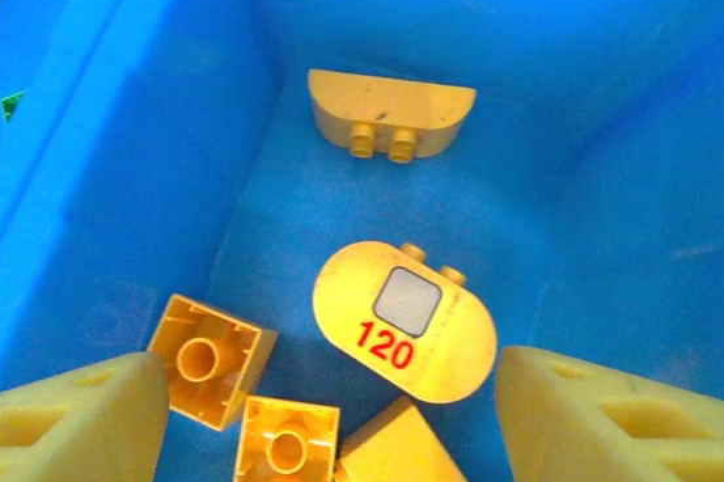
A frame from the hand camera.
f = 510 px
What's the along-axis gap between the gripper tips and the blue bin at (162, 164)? About 60 mm
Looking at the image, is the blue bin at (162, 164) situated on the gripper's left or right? Left
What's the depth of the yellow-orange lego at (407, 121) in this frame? About 191 mm
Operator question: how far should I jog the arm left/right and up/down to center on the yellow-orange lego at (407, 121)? Right: 30 mm and up: 11 mm
